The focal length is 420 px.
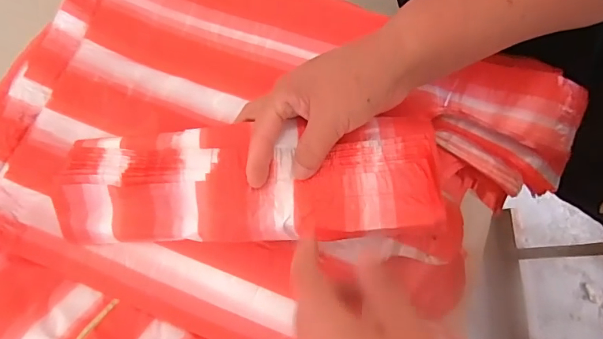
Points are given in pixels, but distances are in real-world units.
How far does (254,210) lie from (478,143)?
205 mm

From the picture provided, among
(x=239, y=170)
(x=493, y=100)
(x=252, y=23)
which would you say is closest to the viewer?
(x=239, y=170)

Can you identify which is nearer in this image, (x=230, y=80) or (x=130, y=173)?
(x=130, y=173)

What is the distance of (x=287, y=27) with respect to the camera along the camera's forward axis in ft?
1.316

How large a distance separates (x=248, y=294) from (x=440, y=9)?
0.854 feet

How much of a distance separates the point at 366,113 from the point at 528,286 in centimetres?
63.5

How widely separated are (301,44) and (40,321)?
0.319 meters

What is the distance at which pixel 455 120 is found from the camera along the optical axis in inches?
14.74

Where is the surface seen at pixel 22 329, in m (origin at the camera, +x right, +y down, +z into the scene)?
(-0.212, 0.122, 0.319)

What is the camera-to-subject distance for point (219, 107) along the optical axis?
391 millimetres

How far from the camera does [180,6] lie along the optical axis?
1.357ft

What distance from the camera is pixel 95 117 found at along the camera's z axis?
1.248 feet

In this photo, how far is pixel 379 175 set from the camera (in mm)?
304

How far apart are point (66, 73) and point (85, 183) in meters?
0.123

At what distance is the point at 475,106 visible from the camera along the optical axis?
14.38 inches

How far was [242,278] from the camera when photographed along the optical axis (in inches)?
13.62

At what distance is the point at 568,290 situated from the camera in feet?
2.413

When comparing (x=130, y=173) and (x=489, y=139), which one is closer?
(x=130, y=173)

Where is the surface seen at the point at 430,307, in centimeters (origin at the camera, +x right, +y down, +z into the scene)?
(10.8, 11.5, 35.1)

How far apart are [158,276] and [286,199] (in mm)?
130

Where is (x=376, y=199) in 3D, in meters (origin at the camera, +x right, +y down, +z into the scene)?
(0.054, 0.022, 0.305)

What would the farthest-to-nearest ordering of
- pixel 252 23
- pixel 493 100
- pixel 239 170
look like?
pixel 252 23, pixel 493 100, pixel 239 170

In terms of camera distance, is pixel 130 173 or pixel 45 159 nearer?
pixel 130 173
